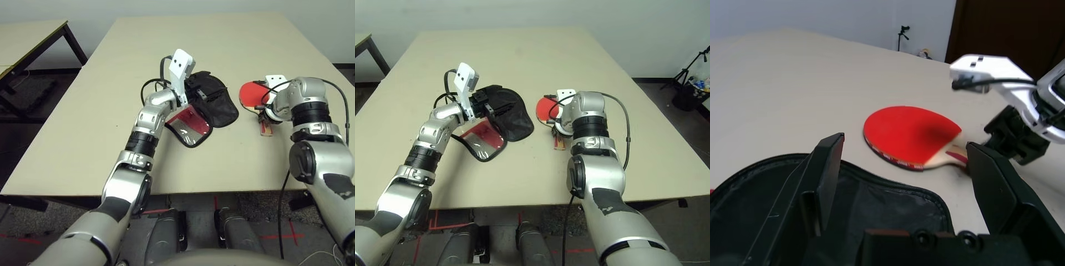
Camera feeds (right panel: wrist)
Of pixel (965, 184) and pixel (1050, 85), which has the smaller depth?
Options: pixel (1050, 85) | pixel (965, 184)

pixel (1050, 85)

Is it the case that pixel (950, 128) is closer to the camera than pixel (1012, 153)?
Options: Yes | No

No

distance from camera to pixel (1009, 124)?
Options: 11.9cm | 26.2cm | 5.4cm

26.2cm

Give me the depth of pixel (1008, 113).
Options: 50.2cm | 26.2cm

26.2cm

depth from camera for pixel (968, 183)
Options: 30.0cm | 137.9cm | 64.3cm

30.0cm

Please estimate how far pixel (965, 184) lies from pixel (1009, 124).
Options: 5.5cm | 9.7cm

9.7cm

